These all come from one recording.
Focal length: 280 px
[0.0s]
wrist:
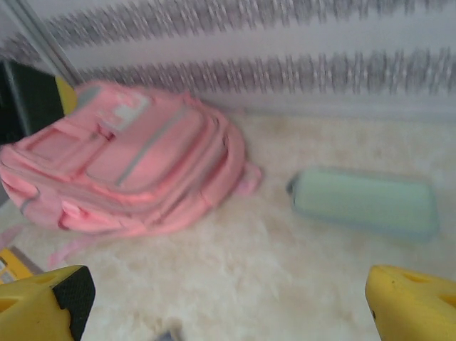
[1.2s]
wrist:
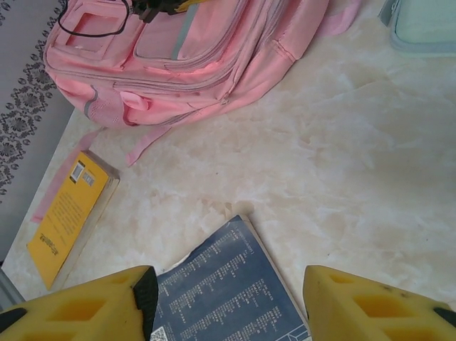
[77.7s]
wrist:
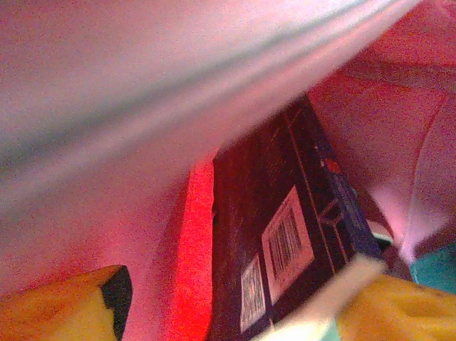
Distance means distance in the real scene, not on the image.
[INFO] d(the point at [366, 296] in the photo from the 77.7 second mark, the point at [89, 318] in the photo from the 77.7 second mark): 7 centimeters.
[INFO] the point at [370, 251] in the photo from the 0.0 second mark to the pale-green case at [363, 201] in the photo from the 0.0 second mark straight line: 8 centimeters.
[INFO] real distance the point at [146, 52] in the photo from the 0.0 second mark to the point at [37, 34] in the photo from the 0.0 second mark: 29 centimeters.
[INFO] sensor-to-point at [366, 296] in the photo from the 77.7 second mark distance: 7 centimeters.
